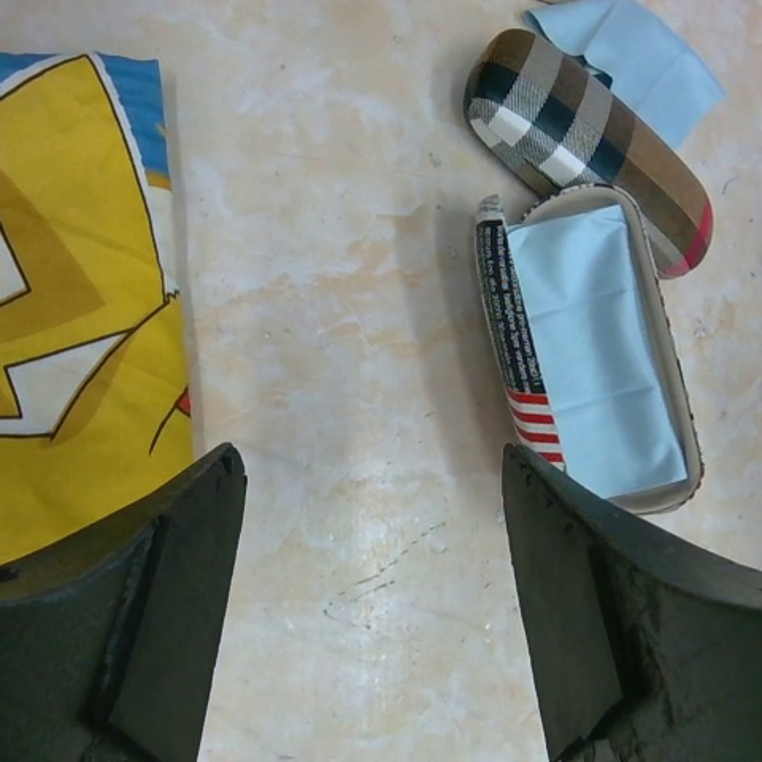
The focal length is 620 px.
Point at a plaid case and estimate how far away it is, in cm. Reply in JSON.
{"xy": [546, 118], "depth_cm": 28.6}
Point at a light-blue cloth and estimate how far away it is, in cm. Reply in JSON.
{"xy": [572, 261], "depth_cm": 29.8}
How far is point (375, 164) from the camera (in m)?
0.292
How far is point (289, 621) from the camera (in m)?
0.256
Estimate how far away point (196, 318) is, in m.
0.254
